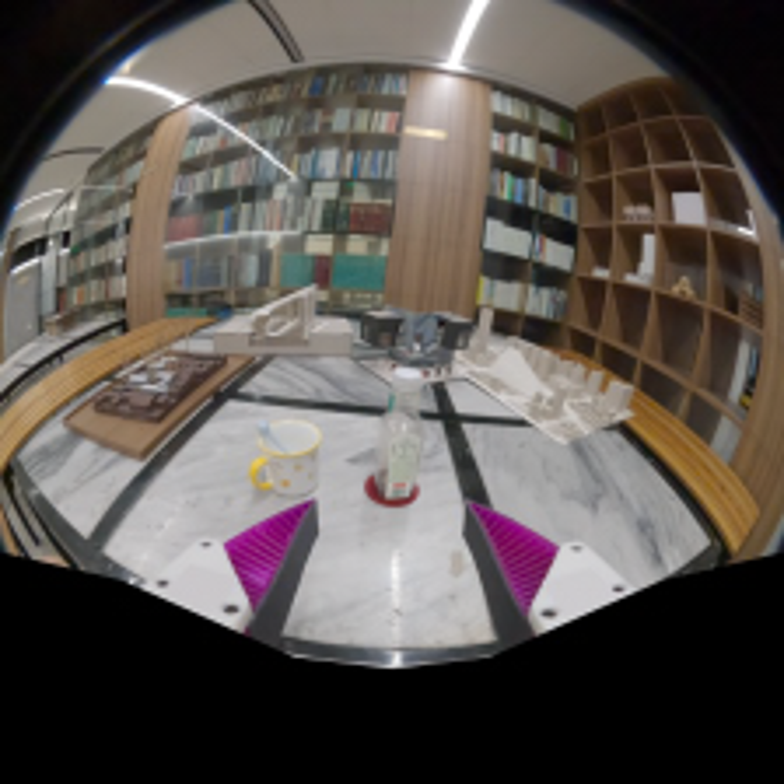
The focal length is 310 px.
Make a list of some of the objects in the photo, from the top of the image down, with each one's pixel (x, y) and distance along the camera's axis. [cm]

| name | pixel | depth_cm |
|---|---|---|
| wooden bookshelf | [302, 194] | 208.4 |
| wooden bookshelf | [530, 215] | 243.8 |
| white architectural model | [288, 323] | 110.1 |
| white architectural model | [551, 393] | 99.2 |
| clear glass bottle | [400, 432] | 41.4 |
| yellow and white mug | [292, 470] | 42.2 |

